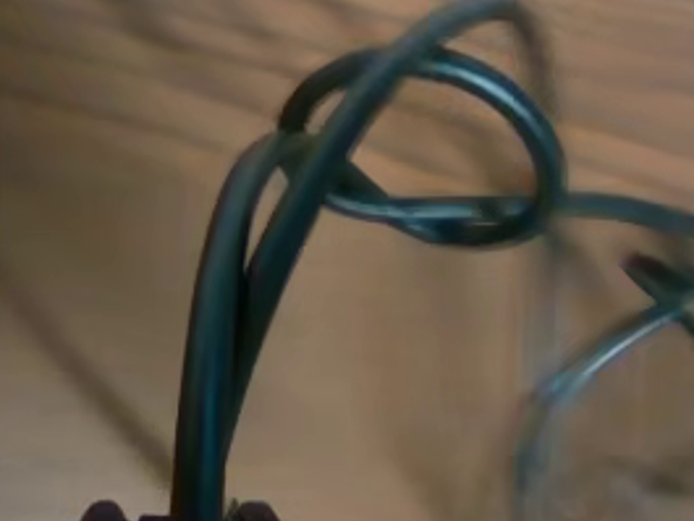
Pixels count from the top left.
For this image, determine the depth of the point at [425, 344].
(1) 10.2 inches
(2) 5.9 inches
(1) 10.2 inches
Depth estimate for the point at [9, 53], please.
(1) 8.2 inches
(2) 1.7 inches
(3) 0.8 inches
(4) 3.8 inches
(1) 8.2 inches
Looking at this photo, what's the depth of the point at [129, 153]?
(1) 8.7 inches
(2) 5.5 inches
(1) 8.7 inches
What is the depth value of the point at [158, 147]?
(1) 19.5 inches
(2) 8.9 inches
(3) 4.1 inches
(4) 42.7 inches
(2) 8.9 inches
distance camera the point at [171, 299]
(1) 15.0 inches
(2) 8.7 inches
(2) 8.7 inches
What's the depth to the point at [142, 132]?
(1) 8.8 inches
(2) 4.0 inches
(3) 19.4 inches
(1) 8.8 inches
